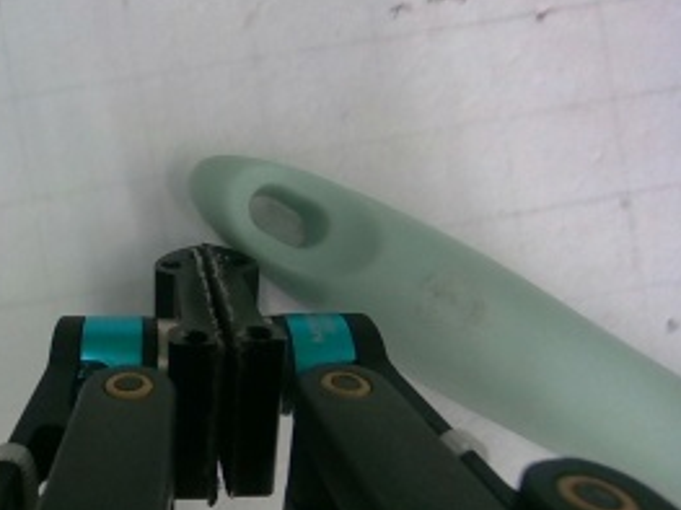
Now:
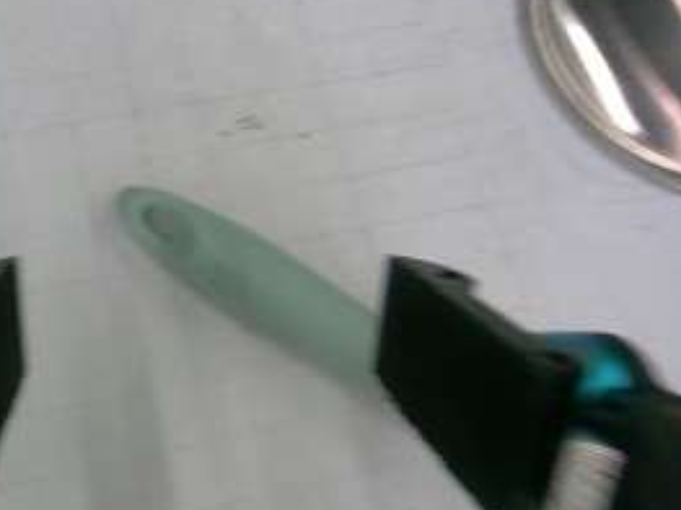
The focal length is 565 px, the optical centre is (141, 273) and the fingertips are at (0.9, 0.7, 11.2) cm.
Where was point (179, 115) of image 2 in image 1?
out of view
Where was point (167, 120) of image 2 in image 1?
out of view
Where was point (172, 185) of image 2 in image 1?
[298, 108]
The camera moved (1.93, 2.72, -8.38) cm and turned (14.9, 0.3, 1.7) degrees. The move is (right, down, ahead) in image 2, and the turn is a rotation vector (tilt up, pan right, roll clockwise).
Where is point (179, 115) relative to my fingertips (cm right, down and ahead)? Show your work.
In image 1: out of view, so can't triangulate
Estimated depth ≈ 20.7 cm
Right of the camera = (x - centre x) · depth / focal length = (179 - 141) · 20.7 / 565 = 1.4 cm
Down from the camera = (y - centre y) · depth / focal length = (115 - 273) · 20.7 / 565 = -5.8 cm
From the fingertips = (right, down, depth) - fingertips = (1.4, -5.8, 20.7) - (0.9, 0.7, 11.2) = (0.5, -6.5, 9.5) cm
Is that point where the fingertips would close? no
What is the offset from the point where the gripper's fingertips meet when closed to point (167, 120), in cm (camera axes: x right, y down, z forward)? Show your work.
In image 1: out of view, so can't triangulate
Estimated depth ≈ 20.6 cm
Right of the camera = (x - centre x) · depth / focal length = (167 - 141) · 20.6 / 565 = 0.9 cm
Down from the camera = (y - centre y) · depth / focal length = (120 - 273) · 20.6 / 565 = -5.6 cm
From the fingertips = (right, down, depth) - fingertips = (0.9, -5.6, 20.6) - (0.9, 0.7, 11.2) = (0.0, -6.3, 9.4) cm
Is that point where the fingertips would close? no
